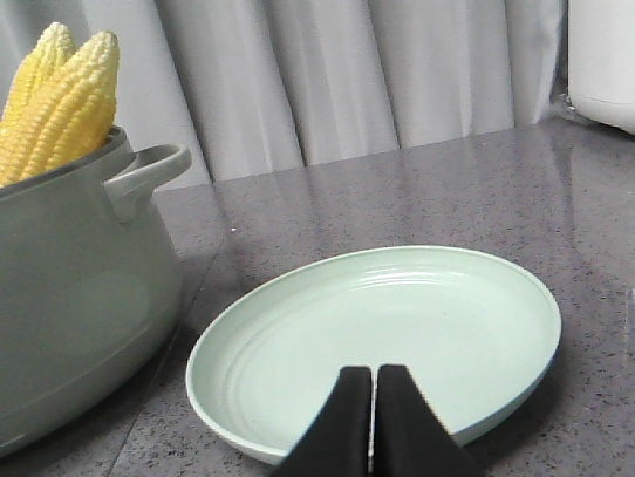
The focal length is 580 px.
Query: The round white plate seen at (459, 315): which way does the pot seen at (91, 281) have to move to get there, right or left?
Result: Right.
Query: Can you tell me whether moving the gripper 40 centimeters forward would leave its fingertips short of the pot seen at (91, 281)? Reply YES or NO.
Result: NO.
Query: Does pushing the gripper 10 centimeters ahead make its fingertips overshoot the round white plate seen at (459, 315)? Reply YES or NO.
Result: NO.
